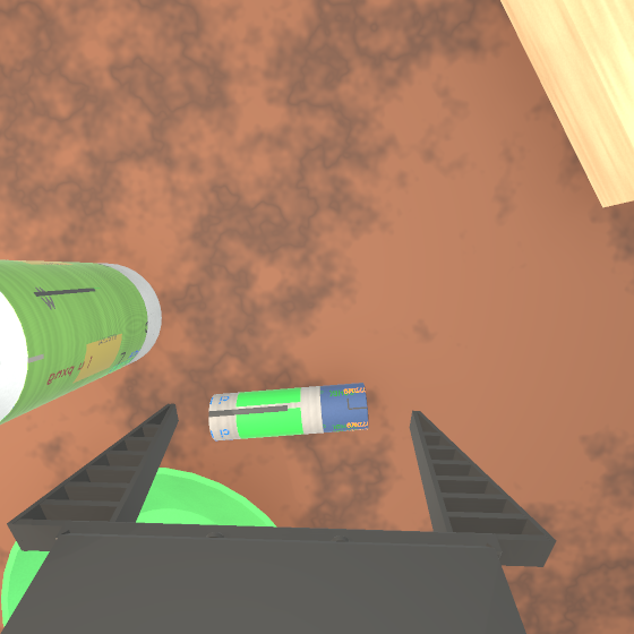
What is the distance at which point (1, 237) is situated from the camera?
7.60 inches

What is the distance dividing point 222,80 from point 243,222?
0.205 feet

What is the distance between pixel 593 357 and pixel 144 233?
8.60 inches

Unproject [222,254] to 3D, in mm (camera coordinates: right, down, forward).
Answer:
(-44, -29, 191)

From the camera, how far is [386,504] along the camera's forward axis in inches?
7.97

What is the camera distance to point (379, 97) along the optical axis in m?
0.181

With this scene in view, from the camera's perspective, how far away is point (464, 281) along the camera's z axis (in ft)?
0.620

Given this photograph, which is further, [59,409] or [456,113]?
[59,409]

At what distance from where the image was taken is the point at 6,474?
20.7 centimetres

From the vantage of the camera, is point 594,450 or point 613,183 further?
point 594,450

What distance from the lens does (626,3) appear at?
5.75 inches

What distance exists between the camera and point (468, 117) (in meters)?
0.181

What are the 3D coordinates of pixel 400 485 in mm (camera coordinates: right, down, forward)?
(41, 83, 201)

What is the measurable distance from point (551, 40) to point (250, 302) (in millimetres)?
164

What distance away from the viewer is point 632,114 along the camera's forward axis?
0.150 meters

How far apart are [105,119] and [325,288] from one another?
126 millimetres

